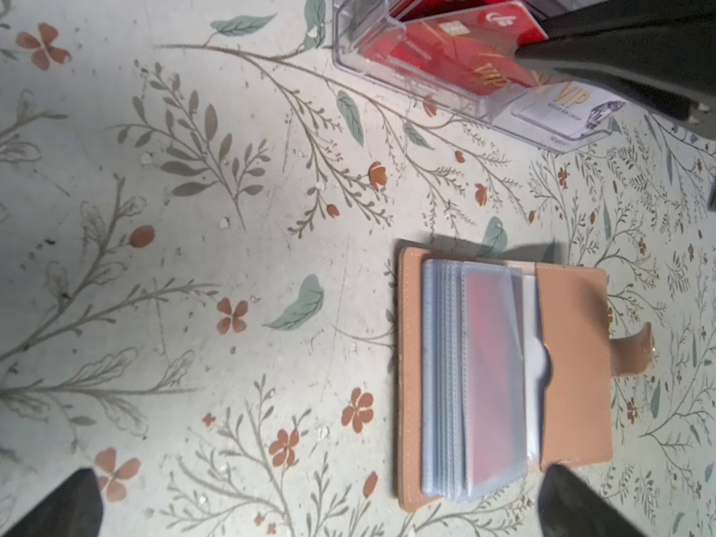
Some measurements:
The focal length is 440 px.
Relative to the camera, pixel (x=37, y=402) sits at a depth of 112 mm.
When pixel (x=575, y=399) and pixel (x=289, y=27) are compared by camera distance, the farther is pixel (x=575, y=399).
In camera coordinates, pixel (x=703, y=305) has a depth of 501 mm.
